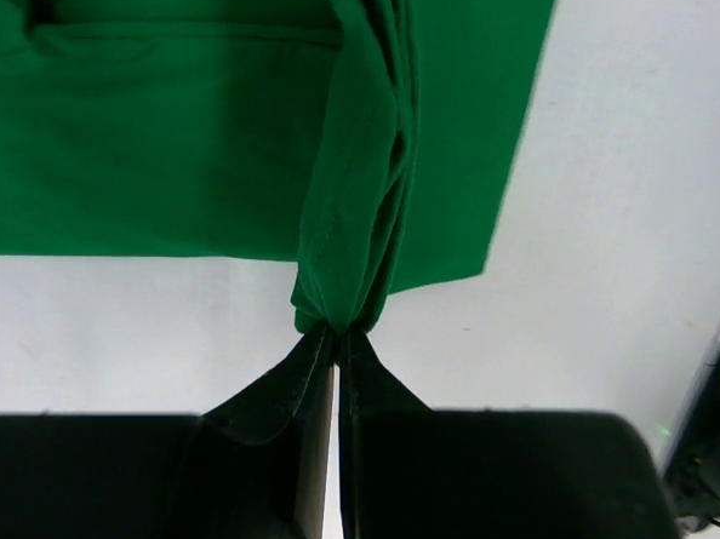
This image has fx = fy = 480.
Input: the spot at (118,250) further than 10 centimeters from cam
1: No
2: Yes
Output: 2
Input: From this vantage point, how far off is the spot at (194,252)?
1: 14.7 centimeters
2: 22.7 centimeters
Output: 2
Input: Can you estimate how far the spot at (563,101) is from the spot at (118,250)?
1: 22.7 centimeters
2: 49.9 centimeters
Output: 1
Input: Which one is closer to the lens, the spot at (74,101) or the spot at (563,101), in this image?
1: the spot at (74,101)
2: the spot at (563,101)
Output: 1
Input: Please report the distance between the lens and the spot at (20,33).
1: 28.3 centimeters
2: 45.8 centimeters
3: 17.5 centimeters
4: 74.3 centimeters
Output: 3
Input: nearer the camera? the spot at (620,178) or the spot at (95,11)
1: the spot at (95,11)
2: the spot at (620,178)
Output: 1
Input: Give the 3D distance separating the spot at (20,33) and the spot at (95,11).
1: 2.8 centimeters
2: 1.5 centimeters
Output: 1
